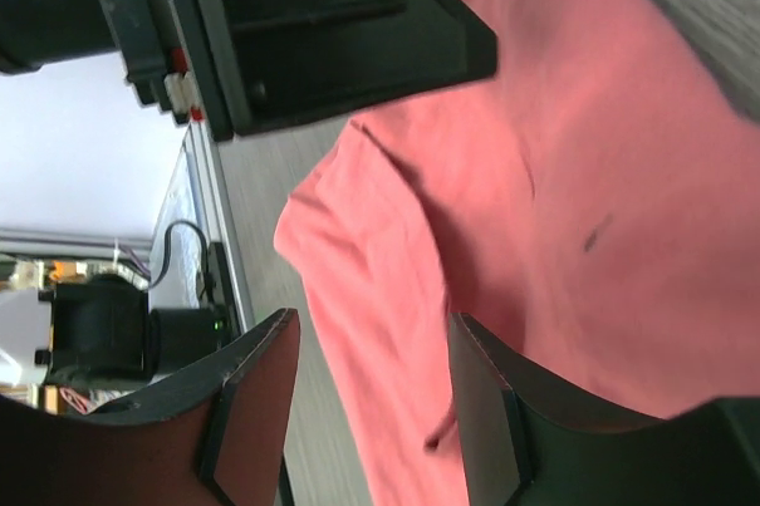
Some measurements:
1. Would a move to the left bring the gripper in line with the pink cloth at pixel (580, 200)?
no
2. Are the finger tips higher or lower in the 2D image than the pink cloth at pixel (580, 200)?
lower
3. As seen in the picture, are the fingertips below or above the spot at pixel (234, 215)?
below
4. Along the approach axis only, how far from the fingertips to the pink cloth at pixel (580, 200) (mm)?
41 mm
